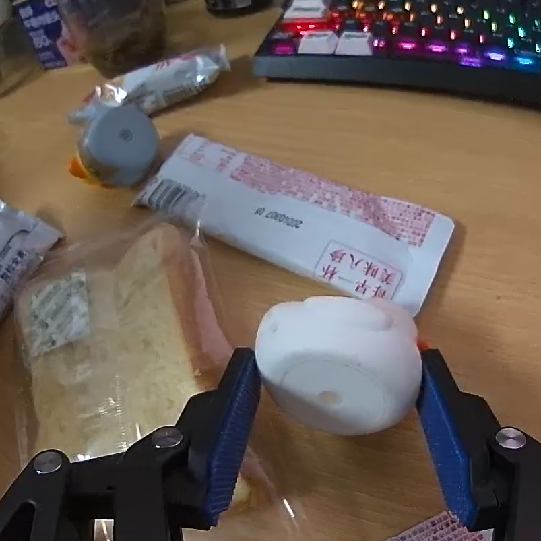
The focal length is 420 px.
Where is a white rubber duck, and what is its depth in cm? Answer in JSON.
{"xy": [337, 366], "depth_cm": 10.0}
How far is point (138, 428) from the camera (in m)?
0.112
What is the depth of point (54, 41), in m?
0.288
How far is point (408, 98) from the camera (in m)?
0.231
